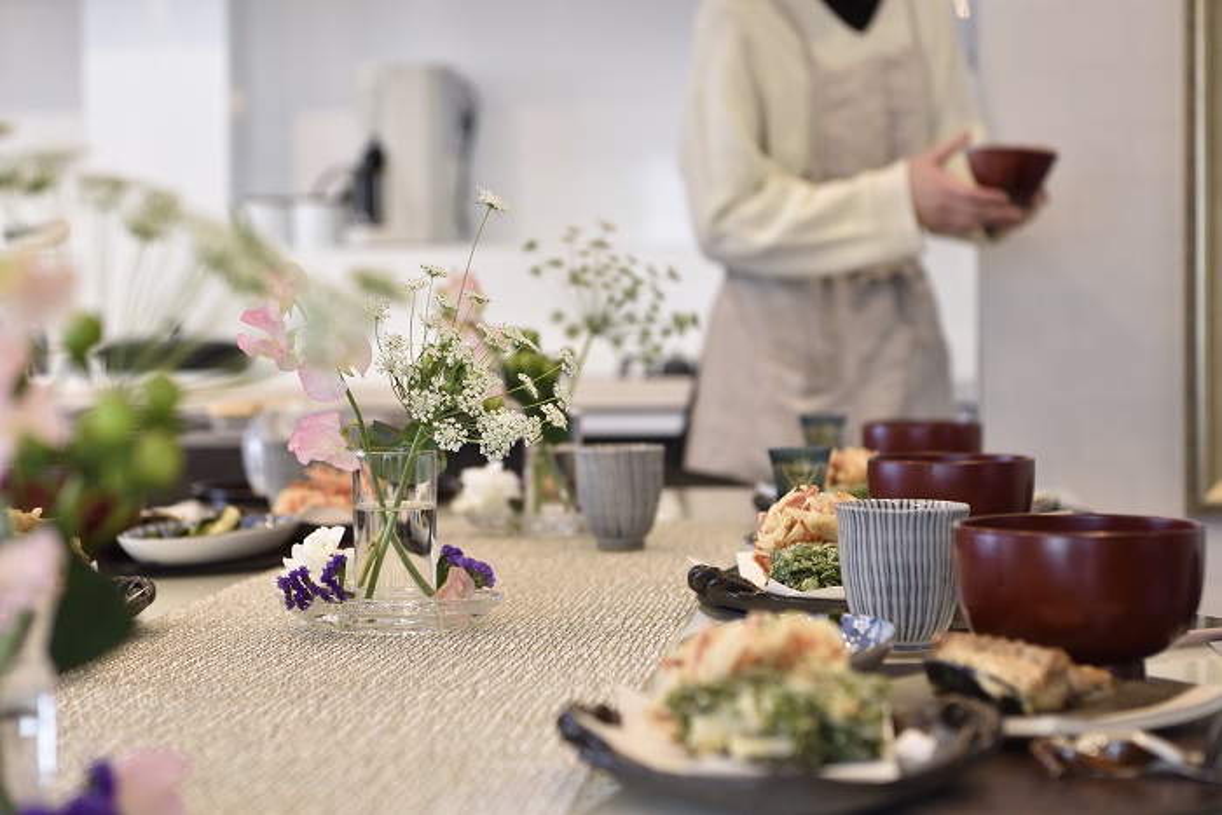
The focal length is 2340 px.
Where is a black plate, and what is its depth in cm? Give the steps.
Pixel: (245, 564)
Edges: (98, 569), (350, 541)
Size in pixels = sqrt((350 - 98)^2 + (569 - 541)^2) = 254 px
Physical size ≈ 20.4 cm
Distance = focal length * physical size / size in pixels = 2340 * 20.4 / 254 = 187.9 cm
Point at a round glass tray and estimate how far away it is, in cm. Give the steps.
Pixel: (402, 613)
Edges: (297, 616), (503, 599)
Size in pixels = sqrt((503 - 297)^2 + (616 - 599)^2) = 207 px
Physical size ≈ 13.3 cm
Distance = focal length * physical size / size in pixels = 2340 * 13.3 / 207 = 150.3 cm
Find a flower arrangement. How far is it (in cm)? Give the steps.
Pixel: (423, 391)
Edges: (374, 597), (482, 189)
Size in pixels = sqrt((482 - 374)^2 + (597 - 189)^2) = 422 px
Physical size ≈ 26.9 cm
Distance = focal length * physical size / size in pixels = 2340 * 26.9 / 422 = 149.2 cm
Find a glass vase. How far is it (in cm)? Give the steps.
Pixel: (397, 555)
Edges: (391, 452), (398, 632)
Size in pixels = sqrt((398 - 391)^2 + (632 - 452)^2) = 180 px
Physical size ≈ 11.7 cm
Distance = focal length * physical size / size in pixels = 2340 * 11.7 / 180 = 152.1 cm
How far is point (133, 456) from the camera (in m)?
0.978
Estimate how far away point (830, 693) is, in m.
1.068
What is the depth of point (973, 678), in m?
1.173
